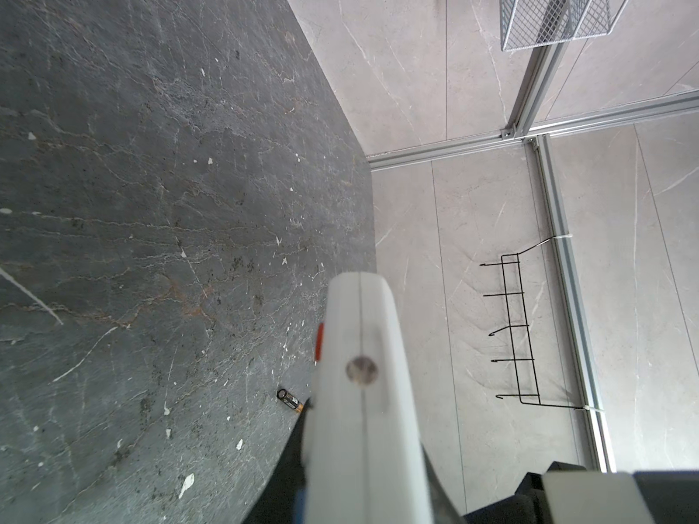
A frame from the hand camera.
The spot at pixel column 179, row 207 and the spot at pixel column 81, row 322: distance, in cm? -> 8.8 centimetres
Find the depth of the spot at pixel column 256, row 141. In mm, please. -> 304 millimetres
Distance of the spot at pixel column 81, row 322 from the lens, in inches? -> 5.9 inches
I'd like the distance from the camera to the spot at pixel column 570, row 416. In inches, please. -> 27.0 inches
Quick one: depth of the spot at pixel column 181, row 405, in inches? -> 7.9 inches
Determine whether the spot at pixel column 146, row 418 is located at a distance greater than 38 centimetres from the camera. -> No
